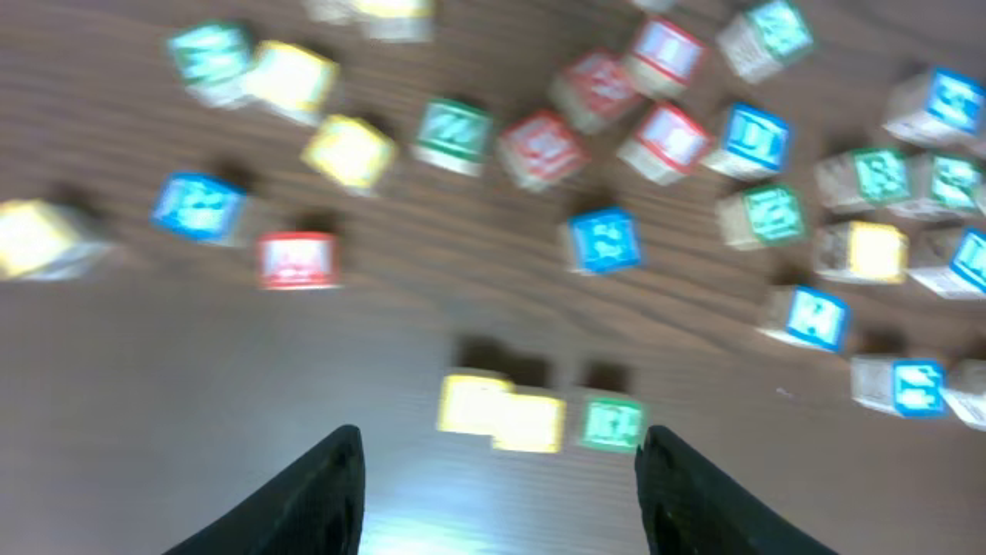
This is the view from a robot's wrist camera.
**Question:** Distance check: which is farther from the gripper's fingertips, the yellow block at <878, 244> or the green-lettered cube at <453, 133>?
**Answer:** the yellow block

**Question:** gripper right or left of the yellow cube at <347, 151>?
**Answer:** right

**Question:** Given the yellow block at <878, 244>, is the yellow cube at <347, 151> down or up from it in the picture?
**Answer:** up

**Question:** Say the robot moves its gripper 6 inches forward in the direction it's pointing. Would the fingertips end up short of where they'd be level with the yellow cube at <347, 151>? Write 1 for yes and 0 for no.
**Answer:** 1

